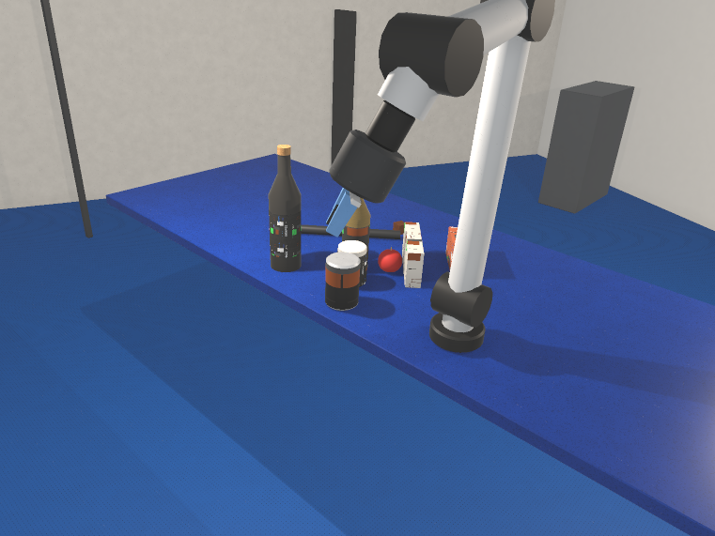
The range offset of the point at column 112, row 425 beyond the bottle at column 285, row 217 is 0.79 meters.
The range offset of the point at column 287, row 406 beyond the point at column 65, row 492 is 0.40 meters.
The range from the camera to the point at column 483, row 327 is 1.17 meters.
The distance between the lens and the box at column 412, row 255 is 1.33 meters.
